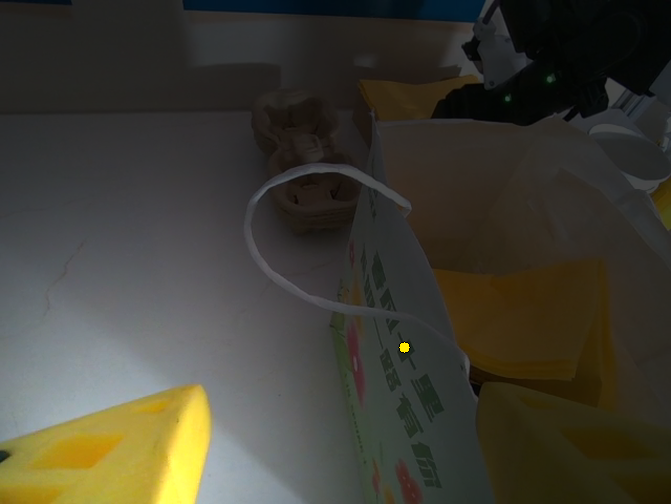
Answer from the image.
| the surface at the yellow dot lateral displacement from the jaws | Right: 3.0 cm. |
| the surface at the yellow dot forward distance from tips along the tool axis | 8.8 cm. |
